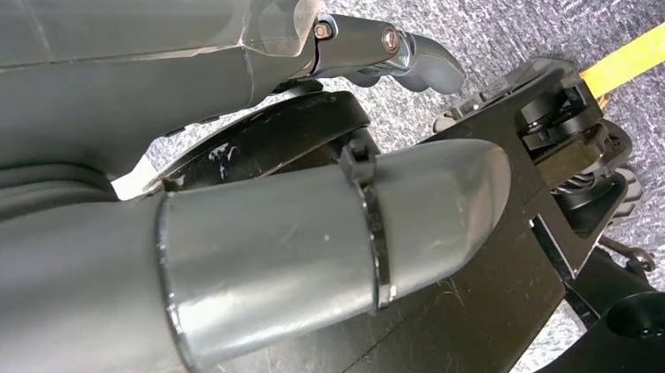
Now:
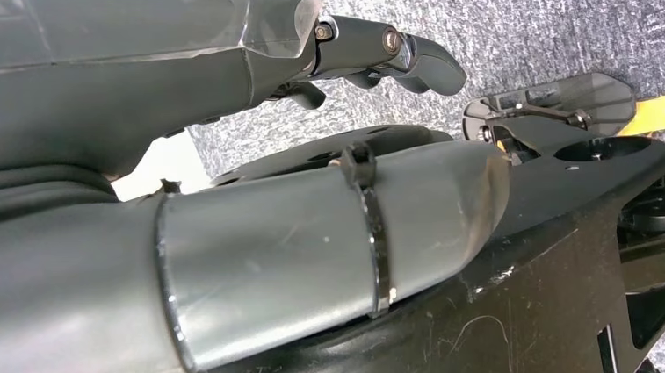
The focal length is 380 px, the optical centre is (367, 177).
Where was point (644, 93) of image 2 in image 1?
[582, 63]
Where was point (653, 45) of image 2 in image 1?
[573, 21]
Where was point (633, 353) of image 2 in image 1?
[579, 241]
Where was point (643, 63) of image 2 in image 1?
[571, 39]
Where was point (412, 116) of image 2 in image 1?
[389, 149]
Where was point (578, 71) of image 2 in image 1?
[519, 63]
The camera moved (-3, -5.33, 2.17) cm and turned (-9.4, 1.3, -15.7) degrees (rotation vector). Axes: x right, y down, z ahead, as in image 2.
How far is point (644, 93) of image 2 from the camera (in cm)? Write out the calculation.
Match in image 1: (582, 63)
Lens distortion: small
Corrected for the turn = (582, 63) rotated by (9.4, -1.3, 15.7) degrees = (614, 60)
Shift in y = 60 − 93 = -33 px
Pixels from centre = 60 − 177 = -117 px
Depth = (focal length × move down − pixels from centre × move ahead) / shift = (380 × (-5.33) − (-117) × 2.17) / (-33) = (-2025.4 − (-253.89)) / (-33) = -1771.51 / (-33) = 53.7 cm
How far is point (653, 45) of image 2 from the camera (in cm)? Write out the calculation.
Match in image 1: (573, 21)
Lens distortion: small
Corrected for the turn = (573, 21) rotated by (9.4, -1.3, 15.7) degrees = (621, 13)
Shift in x = 621 − 653 = -32 px
Pixels from centre = 621 − 367 = 254 px
Depth = (focal length × move right − pixels from centre × move ahead) / shift = (380 × (-3) − 254 × 2.17) / (-32) = (-1140 − 551.18) / (-32) = -1691.18 / (-32) = 52.8 cm
